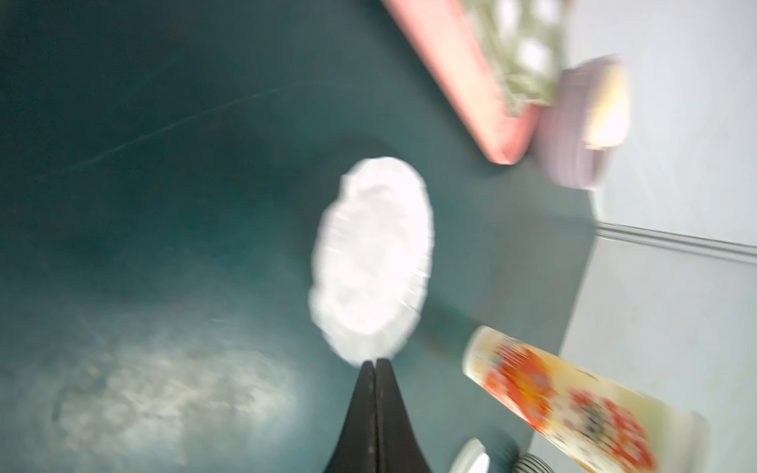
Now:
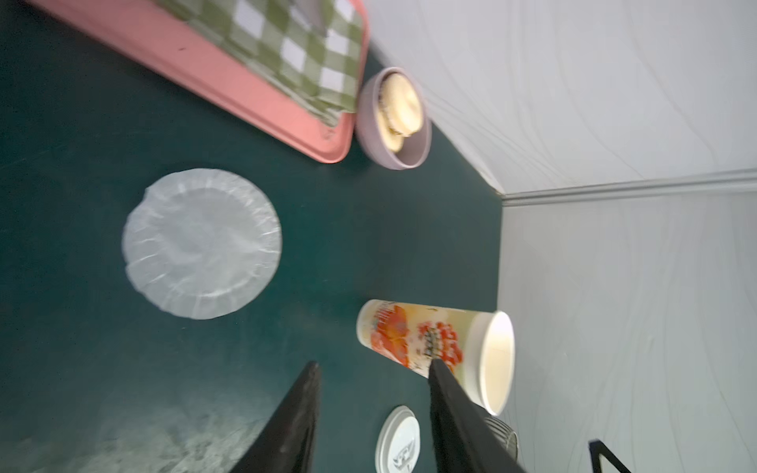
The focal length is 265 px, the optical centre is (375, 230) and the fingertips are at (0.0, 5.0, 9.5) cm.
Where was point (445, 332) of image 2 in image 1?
[621, 419]
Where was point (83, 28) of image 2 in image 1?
out of view
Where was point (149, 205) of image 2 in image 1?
[339, 201]
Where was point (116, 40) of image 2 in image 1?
out of view
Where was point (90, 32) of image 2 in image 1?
out of view
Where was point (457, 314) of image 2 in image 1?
[632, 397]
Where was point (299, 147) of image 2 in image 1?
[478, 137]
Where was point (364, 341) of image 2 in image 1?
[473, 374]
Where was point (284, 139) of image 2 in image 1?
[469, 123]
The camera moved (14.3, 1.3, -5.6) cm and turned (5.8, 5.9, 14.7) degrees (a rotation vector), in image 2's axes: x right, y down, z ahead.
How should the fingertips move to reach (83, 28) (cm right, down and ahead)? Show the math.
Same point in image 1: out of view, so can't triangulate
Depth: about 17.2 cm
Right of the camera: about -19.1 cm
Down from the camera: about -12.3 cm
Offset = (right, down, depth) - fingertips = (-19.1, -12.3, 17.2) - (0.0, 5.0, 9.5) = (-19.1, -17.3, 7.7) cm
Would closing now pinch that exact spot? no
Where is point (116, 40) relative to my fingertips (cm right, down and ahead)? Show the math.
Same point in image 1: out of view, so can't triangulate
Depth: about 18.3 cm
Right of the camera: about -18.0 cm
Down from the camera: about -12.4 cm
Offset = (right, down, depth) - fingertips = (-18.0, -12.4, 18.3) - (0.0, 5.0, 9.5) = (-18.0, -17.4, 8.8) cm
Would closing now pinch that exact spot? no
